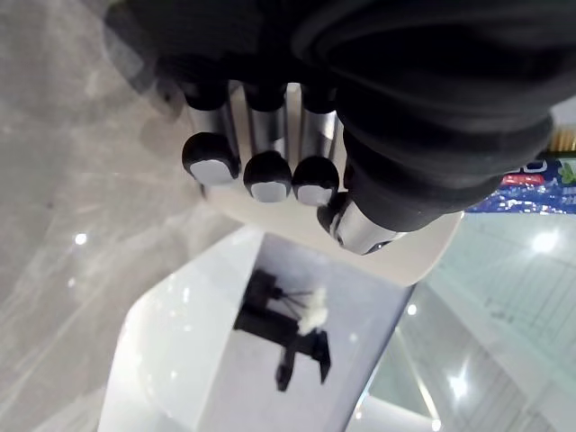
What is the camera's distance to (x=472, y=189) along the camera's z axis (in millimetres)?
68

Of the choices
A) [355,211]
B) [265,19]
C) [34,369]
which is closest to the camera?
[265,19]

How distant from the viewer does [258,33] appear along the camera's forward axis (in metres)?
0.07

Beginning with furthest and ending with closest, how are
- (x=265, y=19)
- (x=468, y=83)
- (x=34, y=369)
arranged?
1. (x=34, y=369)
2. (x=265, y=19)
3. (x=468, y=83)

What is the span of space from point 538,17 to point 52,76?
0.16 meters

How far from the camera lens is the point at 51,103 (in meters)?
0.11

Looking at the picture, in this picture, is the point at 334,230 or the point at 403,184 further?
the point at 334,230

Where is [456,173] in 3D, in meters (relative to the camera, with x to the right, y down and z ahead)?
(0.036, -0.011, 0.061)

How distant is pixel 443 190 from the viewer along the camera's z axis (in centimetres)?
6.9

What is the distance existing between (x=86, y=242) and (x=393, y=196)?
0.533ft

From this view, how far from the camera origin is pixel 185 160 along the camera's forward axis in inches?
4.28

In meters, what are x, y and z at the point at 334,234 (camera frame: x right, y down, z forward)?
(0.018, 0.005, 0.128)

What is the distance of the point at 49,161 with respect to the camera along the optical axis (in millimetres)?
120

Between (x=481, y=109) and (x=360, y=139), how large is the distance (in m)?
0.03

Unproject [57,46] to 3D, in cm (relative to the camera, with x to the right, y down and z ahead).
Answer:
(-9.7, -7.3, 10.9)

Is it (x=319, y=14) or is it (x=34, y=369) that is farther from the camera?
(x=34, y=369)

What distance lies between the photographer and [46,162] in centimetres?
12.0

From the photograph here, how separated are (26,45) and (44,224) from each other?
7.5 cm

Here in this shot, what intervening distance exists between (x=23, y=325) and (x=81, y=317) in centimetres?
3.2

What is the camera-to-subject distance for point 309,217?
189mm

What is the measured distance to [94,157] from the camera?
0.452 feet

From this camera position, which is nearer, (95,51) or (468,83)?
(468,83)
